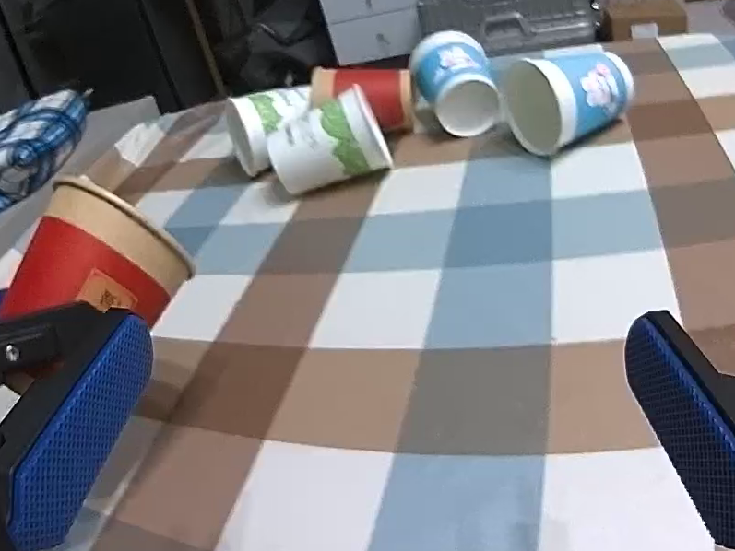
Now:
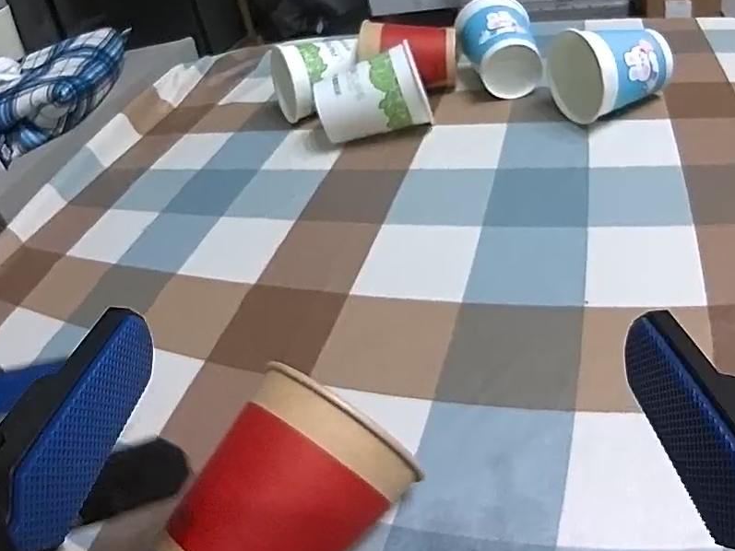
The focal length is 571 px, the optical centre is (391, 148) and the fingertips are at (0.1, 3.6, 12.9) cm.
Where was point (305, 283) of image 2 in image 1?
[264, 338]
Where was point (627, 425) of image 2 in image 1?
[602, 465]
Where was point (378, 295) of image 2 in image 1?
[337, 346]
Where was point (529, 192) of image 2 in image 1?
[491, 228]
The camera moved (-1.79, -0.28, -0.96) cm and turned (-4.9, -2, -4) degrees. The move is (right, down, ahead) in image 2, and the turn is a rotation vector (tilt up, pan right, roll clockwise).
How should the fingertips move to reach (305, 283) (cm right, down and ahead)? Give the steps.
Same point in image 1: (264, 338)
Lens distortion: too large to triangulate
Estimated depth ≈ 32.6 cm
Right of the camera ≈ -5.1 cm
Down from the camera ≈ 7.9 cm
Offset = (right, down, depth) − fingertips = (-5.1, 7.9, 32.6) − (0.1, 3.6, 12.9) = (-5.2, 4.3, 19.7) cm
Between the fingers? no
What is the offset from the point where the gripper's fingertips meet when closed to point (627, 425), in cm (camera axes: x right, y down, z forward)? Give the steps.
Same point in image 1: (602, 465)
Lens distortion: too large to triangulate
Estimated depth ≈ 20.3 cm
Right of the camera ≈ 9.8 cm
Down from the camera ≈ 11.5 cm
Offset = (right, down, depth) − fingertips = (9.8, 11.5, 20.3) − (0.1, 3.6, 12.9) = (9.7, 7.9, 7.4) cm
Between the fingers? no
